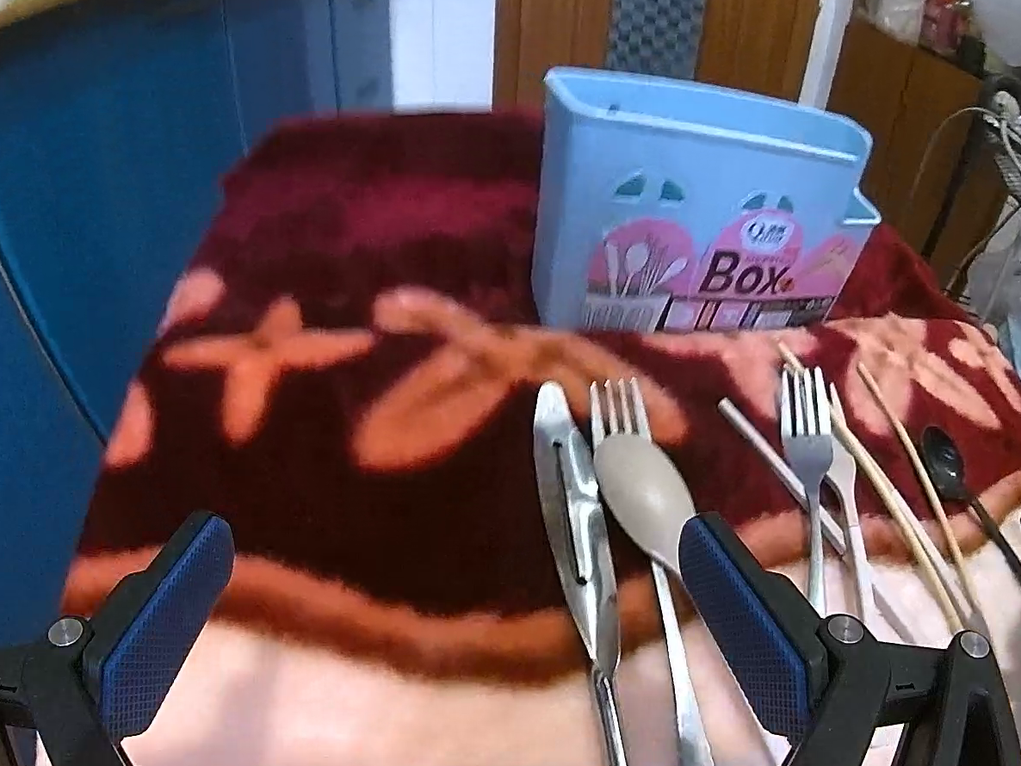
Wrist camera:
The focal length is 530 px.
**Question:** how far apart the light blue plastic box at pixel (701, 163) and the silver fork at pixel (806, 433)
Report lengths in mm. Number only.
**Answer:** 126

